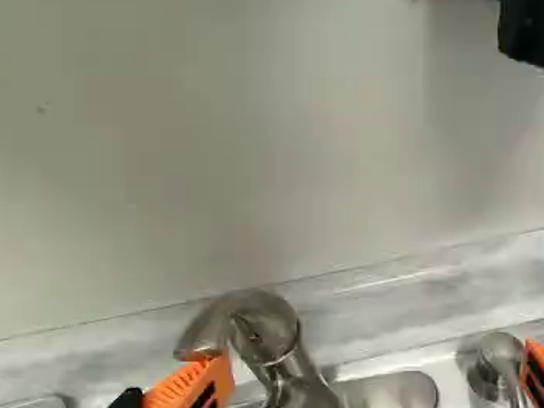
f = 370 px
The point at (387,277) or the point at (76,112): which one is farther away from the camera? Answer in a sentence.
Of the point at (387,277) and the point at (76,112), the one with the larger depth is the point at (387,277).
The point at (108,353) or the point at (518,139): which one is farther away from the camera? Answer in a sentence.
Of the point at (108,353) and the point at (518,139), the one with the larger depth is the point at (108,353).
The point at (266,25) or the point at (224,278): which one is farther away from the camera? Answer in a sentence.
Of the point at (266,25) and the point at (224,278), the one with the larger depth is the point at (224,278).
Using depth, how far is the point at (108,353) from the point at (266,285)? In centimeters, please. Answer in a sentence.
Going straight from the point at (108,353) to the point at (266,285) covers 17.1 cm.
